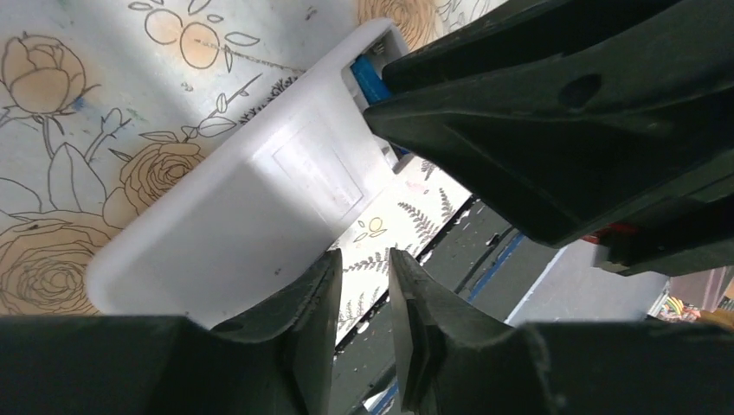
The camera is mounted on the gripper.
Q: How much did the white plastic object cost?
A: Can't tell from the photo
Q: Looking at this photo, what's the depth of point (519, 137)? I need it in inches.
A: 4.0in.
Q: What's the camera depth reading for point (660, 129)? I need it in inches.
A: 2.6in.
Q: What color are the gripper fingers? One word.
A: Black
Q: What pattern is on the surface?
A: Flowers and leaves
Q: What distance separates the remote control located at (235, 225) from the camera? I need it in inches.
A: 4.6in.
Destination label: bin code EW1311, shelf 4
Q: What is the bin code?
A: EW1311
